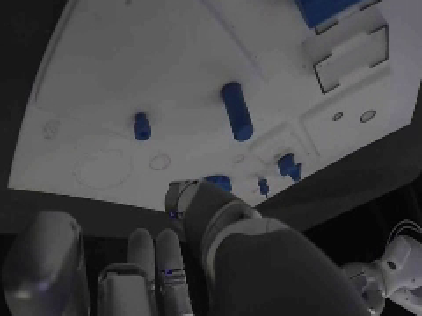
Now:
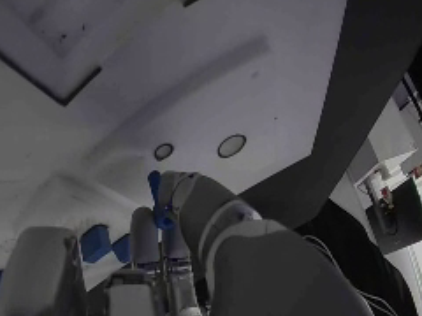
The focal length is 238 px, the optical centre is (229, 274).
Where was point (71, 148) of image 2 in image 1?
[296, 109]
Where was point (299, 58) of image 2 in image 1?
[403, 72]
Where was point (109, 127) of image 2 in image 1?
[316, 102]
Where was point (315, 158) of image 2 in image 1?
[415, 126]
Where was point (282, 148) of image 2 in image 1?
[393, 118]
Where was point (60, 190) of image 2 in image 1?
[280, 130]
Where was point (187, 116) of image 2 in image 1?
[349, 100]
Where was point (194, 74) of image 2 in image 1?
[357, 83]
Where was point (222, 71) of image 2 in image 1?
[368, 81]
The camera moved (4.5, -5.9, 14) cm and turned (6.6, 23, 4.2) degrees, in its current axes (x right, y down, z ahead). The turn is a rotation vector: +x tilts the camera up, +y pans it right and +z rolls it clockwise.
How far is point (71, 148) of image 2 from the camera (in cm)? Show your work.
In image 1: (296, 109)
Lens distortion: too large to triangulate
Estimated depth ≈ 9.6 cm
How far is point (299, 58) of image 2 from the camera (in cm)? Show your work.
In image 1: (403, 72)
Lens distortion: too large to triangulate
Estimated depth ≈ 10.9 cm
